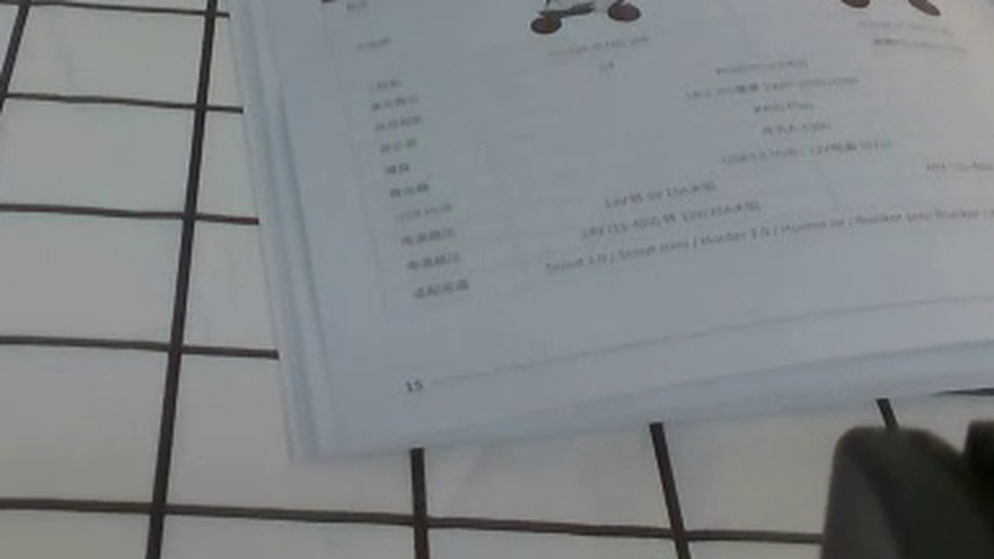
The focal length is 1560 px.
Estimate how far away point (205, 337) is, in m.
0.316
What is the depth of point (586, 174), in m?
0.346
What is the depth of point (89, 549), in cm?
27.4
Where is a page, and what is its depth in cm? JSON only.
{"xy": [632, 99], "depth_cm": 36.4}
